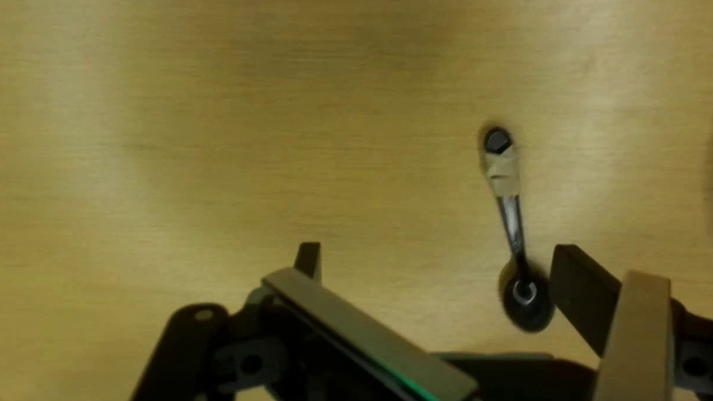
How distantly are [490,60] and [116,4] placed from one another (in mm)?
229

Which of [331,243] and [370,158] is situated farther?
[331,243]

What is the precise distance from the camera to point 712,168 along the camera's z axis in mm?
255

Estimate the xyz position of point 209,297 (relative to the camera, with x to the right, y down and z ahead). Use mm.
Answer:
(-116, 77, 340)

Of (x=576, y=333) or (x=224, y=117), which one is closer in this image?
(x=224, y=117)

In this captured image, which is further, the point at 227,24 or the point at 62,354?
the point at 62,354

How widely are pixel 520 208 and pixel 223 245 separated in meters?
0.211

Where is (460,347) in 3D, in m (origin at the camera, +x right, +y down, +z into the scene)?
(0.079, 0.112, 0.329)

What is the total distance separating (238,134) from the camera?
28.6 cm

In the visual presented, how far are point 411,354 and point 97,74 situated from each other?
0.291 metres

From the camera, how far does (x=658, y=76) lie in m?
0.241

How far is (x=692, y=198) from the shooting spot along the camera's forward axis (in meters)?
0.264

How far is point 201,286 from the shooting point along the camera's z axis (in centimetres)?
33.7

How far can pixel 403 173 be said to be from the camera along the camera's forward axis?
0.281m

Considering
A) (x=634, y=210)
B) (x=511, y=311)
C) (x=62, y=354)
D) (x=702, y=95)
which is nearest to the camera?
(x=702, y=95)

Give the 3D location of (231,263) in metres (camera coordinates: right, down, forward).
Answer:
(-0.095, 0.047, 0.325)

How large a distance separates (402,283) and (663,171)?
179 millimetres

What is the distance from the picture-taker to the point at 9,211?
1.097 ft

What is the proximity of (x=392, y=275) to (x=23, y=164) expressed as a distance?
0.282 meters

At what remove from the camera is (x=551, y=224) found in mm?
281

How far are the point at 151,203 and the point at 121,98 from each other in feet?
0.249

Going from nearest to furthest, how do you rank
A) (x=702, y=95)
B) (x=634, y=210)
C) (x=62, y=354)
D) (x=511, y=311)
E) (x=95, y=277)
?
(x=702, y=95), (x=634, y=210), (x=511, y=311), (x=95, y=277), (x=62, y=354)

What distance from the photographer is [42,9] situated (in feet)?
0.890
